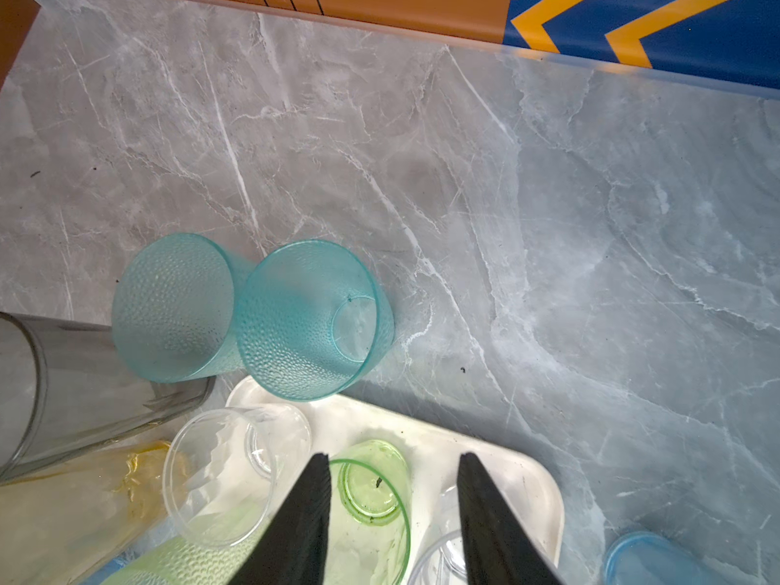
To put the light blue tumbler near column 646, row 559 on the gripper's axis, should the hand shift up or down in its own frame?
It's down.
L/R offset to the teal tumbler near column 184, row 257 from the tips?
Maybe 125 mm left.
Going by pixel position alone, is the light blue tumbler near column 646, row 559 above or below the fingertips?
In the 2D image, the light blue tumbler near column 646, row 559 is below the fingertips.
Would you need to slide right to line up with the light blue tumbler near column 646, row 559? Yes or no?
Yes.
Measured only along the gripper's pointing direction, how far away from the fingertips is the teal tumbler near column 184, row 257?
About 121 mm along the axis.
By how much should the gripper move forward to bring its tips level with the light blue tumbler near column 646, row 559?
Close to 56 mm.
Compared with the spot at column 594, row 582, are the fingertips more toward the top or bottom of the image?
The fingertips are closer to the top edge than the spot at column 594, row 582.
